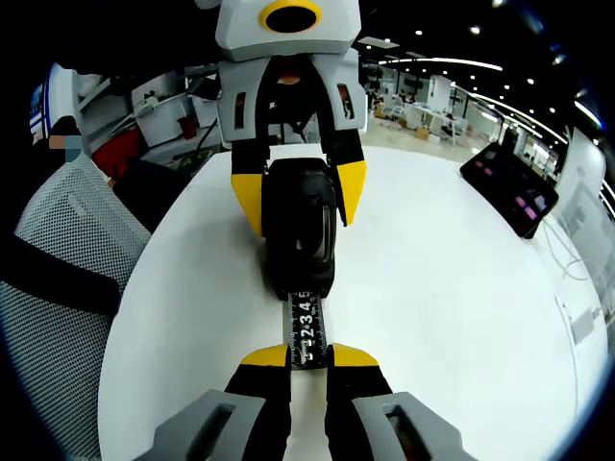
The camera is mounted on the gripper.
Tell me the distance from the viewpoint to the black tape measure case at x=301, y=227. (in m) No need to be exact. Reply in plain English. About 0.12 m from the camera.
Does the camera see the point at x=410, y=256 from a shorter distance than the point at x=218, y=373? no
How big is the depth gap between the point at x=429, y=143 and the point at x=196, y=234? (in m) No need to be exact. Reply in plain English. My estimate is 2.46 m.
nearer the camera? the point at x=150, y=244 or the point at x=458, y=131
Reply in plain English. That's the point at x=150, y=244.
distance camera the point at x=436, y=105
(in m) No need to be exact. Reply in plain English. The point at x=436, y=105 sits about 3.17 m away.
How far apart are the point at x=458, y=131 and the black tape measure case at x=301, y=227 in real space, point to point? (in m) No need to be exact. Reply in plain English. The distance is about 4.84 m.
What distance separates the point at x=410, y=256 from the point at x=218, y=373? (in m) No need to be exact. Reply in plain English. roughly 0.20 m
